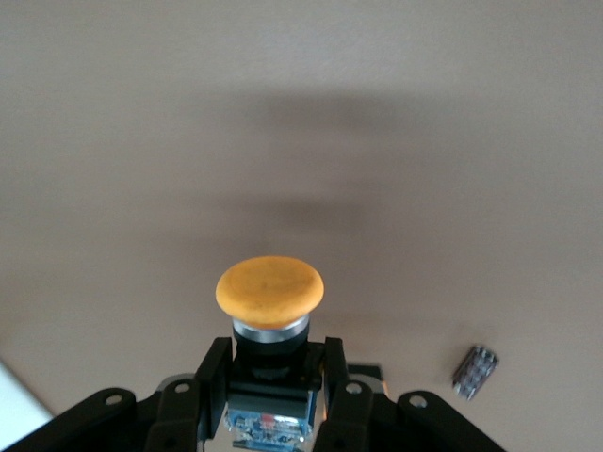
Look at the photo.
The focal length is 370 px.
Question: camera to point [154, 233] distance pls
[mm]
Answer: roughly 408 mm

Question: I wonder if the orange cap is further away from the camera than point [105, 242]. It may not be in the frame, in which case answer "NOT_FOUND".
Answer: no

Question: dist point [367, 283] to point [449, 17]? [mm]
Answer: roughly 274 mm

